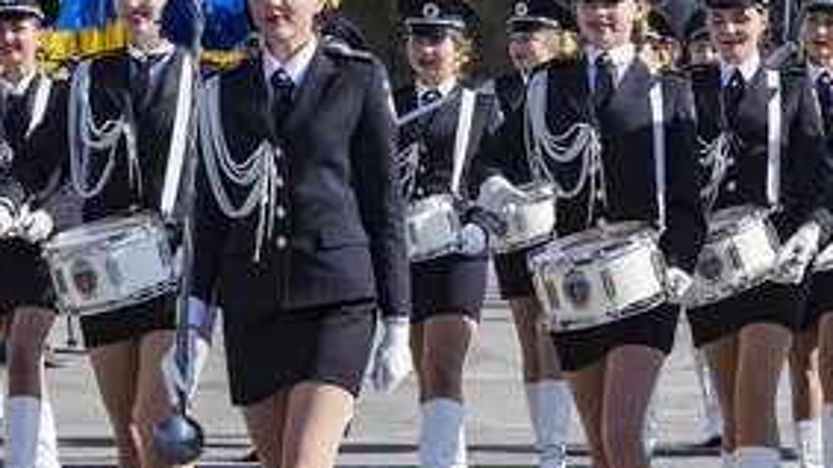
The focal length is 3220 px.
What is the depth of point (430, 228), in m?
14.898
